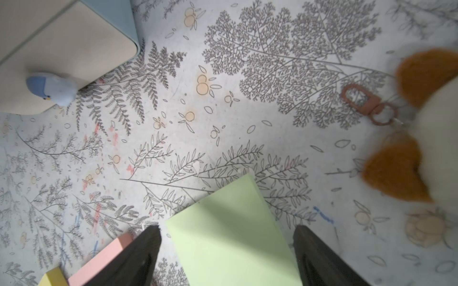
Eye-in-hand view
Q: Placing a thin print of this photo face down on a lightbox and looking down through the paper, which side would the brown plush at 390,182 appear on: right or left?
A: left
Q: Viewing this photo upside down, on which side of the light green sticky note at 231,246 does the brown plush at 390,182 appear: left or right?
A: left
